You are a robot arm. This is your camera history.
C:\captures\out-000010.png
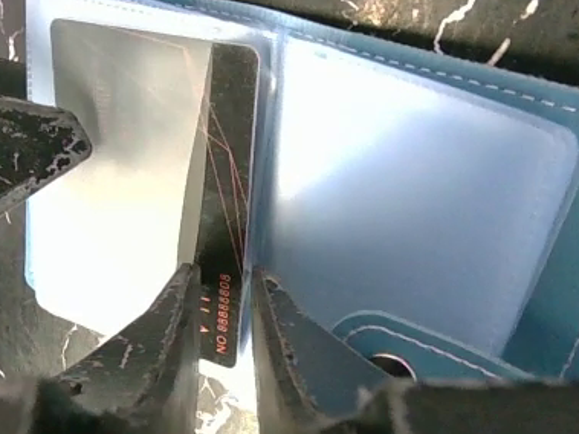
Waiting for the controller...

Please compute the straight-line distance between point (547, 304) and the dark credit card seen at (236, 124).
About 7.2 cm
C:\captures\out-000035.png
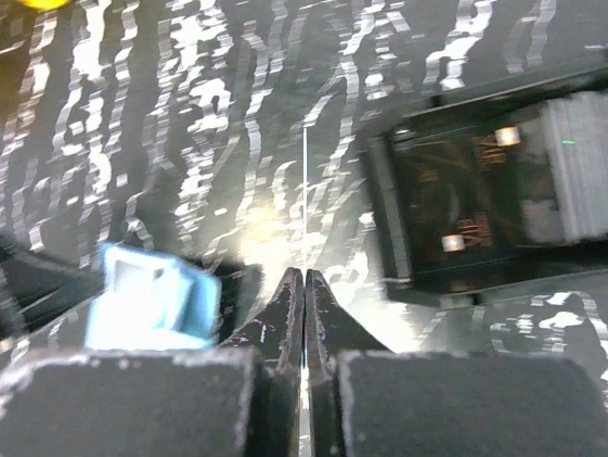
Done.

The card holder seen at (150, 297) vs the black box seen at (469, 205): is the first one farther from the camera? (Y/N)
Y
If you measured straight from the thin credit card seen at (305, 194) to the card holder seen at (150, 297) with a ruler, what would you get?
About 16.1 cm
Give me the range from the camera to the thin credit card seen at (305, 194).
About 33.8 cm
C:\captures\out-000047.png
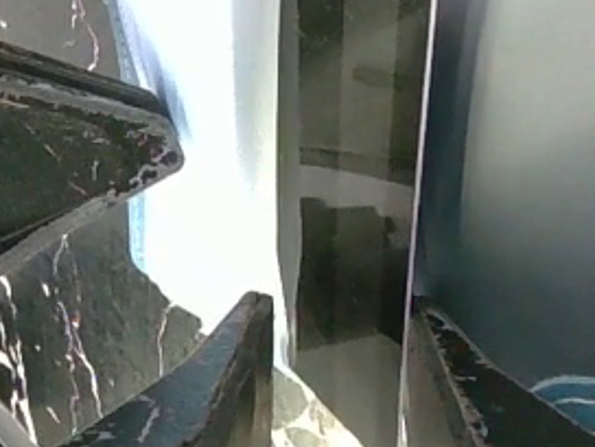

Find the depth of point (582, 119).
About 11.1 cm
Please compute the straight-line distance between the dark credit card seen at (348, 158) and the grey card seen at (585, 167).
About 3.8 cm
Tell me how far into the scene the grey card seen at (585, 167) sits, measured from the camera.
About 11.4 cm
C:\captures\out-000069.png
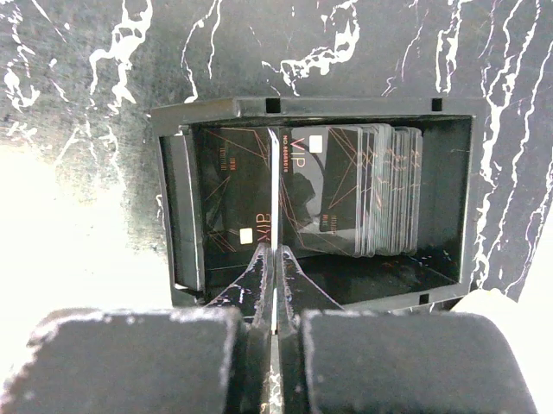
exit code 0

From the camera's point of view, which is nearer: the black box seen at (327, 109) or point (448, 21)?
The black box seen at (327, 109)
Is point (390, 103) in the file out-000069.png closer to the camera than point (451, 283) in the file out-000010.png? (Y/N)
N
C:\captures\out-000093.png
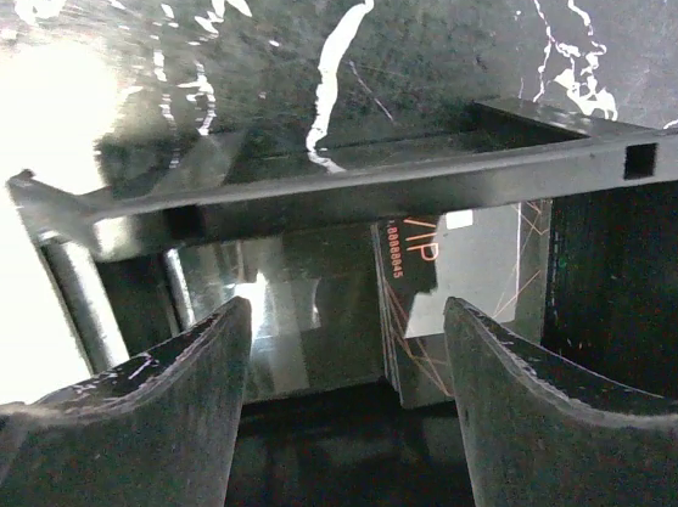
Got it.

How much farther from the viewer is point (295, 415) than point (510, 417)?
About 10.3 cm
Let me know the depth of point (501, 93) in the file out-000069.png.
About 28.2 cm
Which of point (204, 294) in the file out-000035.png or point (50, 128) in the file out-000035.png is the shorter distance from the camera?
Point (204, 294) in the file out-000035.png
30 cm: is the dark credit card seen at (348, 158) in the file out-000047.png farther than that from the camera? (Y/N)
N
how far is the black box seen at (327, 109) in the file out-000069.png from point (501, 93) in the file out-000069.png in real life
About 21.0 cm
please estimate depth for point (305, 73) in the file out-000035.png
About 33.2 cm
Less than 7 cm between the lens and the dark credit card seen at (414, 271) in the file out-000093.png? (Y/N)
N
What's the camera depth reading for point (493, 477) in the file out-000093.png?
About 10.0 cm
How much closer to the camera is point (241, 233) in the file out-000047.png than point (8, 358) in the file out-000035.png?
26.4 cm
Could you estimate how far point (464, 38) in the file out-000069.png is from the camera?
About 26.2 cm
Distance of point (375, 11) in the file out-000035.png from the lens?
About 31.5 cm
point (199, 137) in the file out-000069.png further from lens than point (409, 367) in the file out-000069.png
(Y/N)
Y
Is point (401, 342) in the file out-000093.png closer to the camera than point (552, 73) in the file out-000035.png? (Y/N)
Y
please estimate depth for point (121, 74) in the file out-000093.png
About 14.8 cm
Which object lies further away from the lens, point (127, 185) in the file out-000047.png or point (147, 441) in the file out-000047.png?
Point (127, 185) in the file out-000047.png
